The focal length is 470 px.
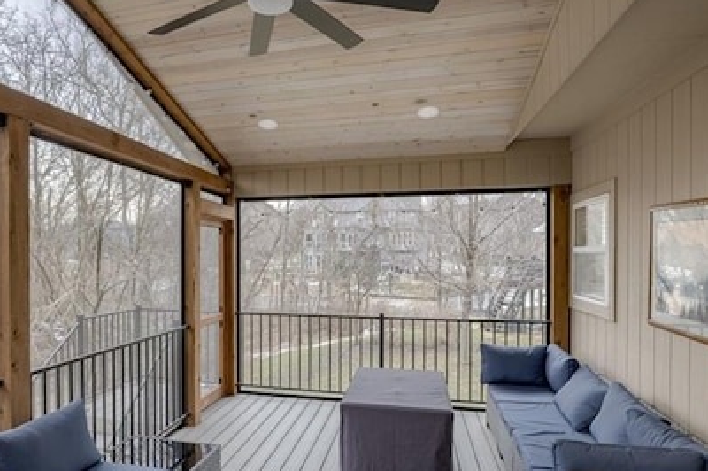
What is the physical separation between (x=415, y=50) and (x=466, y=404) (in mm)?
3517

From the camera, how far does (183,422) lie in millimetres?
4262

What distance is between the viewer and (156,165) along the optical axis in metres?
3.72

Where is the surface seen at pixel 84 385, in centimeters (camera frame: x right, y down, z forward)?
(-188, 104, 296)

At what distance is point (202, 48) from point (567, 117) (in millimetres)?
2944

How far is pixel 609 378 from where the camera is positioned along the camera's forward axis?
13.2ft

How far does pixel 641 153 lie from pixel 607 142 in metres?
0.61

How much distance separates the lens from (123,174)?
3829mm

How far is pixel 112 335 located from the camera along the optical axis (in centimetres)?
380

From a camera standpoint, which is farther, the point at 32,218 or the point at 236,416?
the point at 236,416

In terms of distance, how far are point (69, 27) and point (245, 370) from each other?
4.09m

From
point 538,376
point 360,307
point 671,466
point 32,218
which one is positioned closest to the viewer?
point 671,466

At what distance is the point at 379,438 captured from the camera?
3.04m

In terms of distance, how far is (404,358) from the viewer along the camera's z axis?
623 cm

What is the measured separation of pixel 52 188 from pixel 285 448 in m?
2.73

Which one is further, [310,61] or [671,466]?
[310,61]

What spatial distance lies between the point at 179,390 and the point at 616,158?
4.18 meters

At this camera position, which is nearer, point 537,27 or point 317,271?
point 537,27

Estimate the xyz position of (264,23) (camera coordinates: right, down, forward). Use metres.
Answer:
(-0.47, -1.05, 2.40)

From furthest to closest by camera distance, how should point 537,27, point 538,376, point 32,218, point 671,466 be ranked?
point 538,376 > point 537,27 > point 32,218 > point 671,466

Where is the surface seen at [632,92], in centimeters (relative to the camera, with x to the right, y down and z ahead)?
(179, -92, 355)

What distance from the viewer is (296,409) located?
191 inches

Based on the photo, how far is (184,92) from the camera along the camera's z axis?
4095 mm
